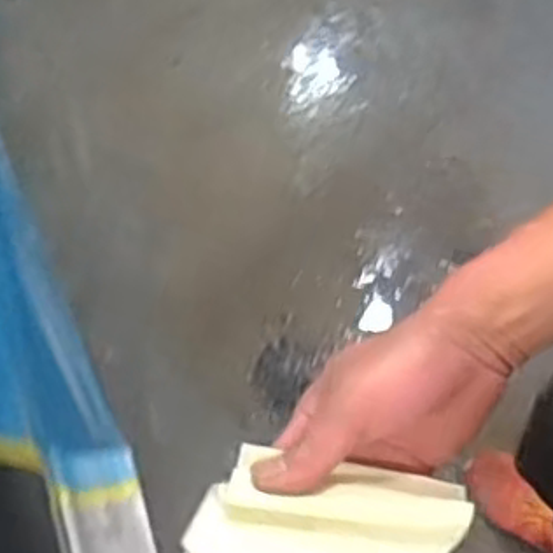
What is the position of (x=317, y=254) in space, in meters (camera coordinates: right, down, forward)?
(0.069, -0.037, 1.636)

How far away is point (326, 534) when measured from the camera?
1.633 feet

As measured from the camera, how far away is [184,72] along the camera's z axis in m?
1.732

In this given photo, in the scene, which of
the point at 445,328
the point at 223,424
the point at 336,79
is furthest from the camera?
the point at 336,79

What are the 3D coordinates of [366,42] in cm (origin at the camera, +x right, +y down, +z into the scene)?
(15.8, -40.9, 170.6)

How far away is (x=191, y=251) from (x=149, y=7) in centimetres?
45.6

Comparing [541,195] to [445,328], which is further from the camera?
[541,195]

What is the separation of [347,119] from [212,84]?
0.819 feet

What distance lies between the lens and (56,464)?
1291 millimetres

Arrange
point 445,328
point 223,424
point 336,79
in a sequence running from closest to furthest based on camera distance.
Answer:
point 445,328
point 223,424
point 336,79

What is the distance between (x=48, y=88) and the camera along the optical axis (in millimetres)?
1670

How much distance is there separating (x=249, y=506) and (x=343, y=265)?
3.791 feet

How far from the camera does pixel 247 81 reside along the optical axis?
68.41 inches

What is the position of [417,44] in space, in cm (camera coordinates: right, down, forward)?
(24.4, -40.3, 168.4)

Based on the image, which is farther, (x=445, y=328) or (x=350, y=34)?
(x=350, y=34)

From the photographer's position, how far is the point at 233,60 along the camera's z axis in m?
1.746

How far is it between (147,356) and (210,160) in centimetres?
34.9

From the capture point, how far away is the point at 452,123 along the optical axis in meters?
1.644

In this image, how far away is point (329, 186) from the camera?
1653 mm

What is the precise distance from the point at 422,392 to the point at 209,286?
1.154 meters

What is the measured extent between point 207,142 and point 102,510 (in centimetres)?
64.3

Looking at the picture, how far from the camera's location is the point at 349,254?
162.8 centimetres
